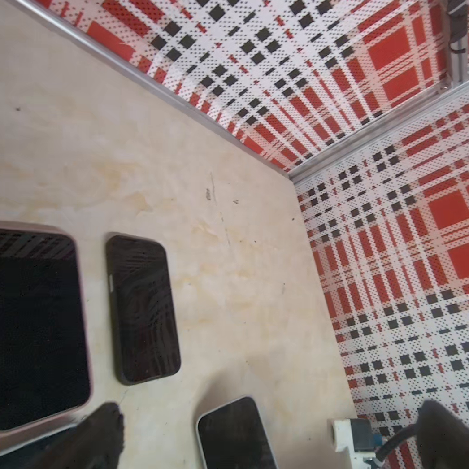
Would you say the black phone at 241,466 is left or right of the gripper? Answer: left
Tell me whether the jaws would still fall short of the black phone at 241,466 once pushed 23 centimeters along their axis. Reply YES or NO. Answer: NO
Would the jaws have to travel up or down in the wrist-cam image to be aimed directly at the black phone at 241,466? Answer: down
